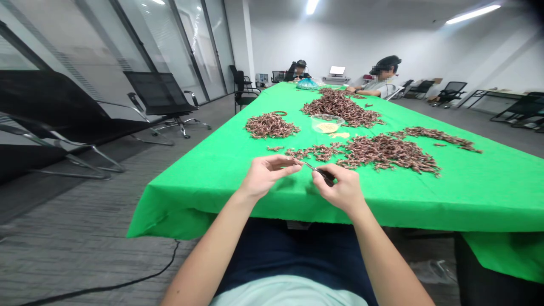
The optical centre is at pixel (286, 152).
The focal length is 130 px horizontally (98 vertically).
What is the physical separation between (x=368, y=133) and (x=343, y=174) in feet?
1.494

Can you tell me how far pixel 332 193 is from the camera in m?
0.240

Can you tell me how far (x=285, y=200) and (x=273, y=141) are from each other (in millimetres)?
258

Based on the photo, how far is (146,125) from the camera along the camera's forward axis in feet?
5.984

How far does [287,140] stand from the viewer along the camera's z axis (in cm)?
48.5

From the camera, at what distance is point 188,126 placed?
197.5 cm

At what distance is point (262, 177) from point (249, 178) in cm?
2.6

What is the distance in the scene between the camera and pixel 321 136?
0.538 meters

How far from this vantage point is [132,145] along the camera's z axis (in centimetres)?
148.4

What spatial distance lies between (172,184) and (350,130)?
26.24 inches

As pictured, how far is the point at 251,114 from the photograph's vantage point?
2.252ft

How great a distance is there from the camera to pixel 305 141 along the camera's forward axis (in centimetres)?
49.0

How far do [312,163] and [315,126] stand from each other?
0.281m

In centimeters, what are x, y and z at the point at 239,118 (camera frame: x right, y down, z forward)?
(-22.2, -21.4, 63.3)

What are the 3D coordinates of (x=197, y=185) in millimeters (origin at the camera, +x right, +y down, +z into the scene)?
(-190, 93, 285)

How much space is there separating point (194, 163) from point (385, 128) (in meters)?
0.808

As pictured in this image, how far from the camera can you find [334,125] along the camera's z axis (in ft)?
1.919

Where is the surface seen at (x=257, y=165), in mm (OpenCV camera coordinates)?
(-57, 34, 263)
